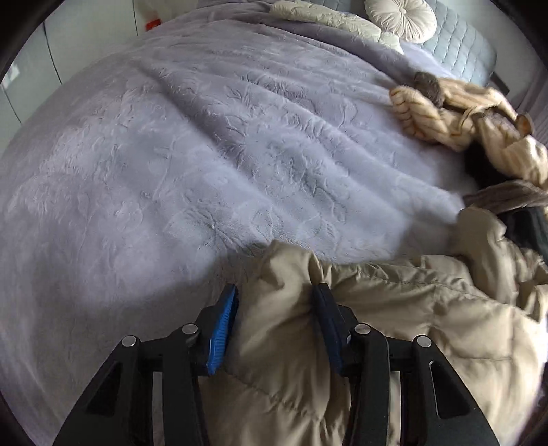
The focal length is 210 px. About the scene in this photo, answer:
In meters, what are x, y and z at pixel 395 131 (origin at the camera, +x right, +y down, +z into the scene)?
(0.173, -0.146, 0.246)

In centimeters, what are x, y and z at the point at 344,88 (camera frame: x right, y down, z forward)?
(11.6, -24.0, 28.2)

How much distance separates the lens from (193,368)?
0.193ft

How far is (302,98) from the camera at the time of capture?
0.240 metres

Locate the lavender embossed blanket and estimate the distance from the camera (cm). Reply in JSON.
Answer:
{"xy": [177, 178], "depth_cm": 17.0}

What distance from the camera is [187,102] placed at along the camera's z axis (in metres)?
0.208

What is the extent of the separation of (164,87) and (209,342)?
0.328 m

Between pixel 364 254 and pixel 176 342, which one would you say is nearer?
pixel 176 342

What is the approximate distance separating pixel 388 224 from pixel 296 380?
0.515ft

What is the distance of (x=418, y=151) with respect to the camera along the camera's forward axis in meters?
0.236

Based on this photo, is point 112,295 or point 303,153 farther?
point 303,153

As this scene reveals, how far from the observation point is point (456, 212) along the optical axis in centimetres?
18.5

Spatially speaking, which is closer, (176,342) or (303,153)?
(176,342)

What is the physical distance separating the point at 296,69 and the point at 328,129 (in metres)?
0.187

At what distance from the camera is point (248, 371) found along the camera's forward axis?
0.280ft

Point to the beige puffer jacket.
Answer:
(394, 329)

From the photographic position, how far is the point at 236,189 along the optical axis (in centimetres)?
17.1

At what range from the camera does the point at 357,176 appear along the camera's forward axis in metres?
0.192

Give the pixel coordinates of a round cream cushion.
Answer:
(400,15)

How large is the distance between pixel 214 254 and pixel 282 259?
0.055 meters
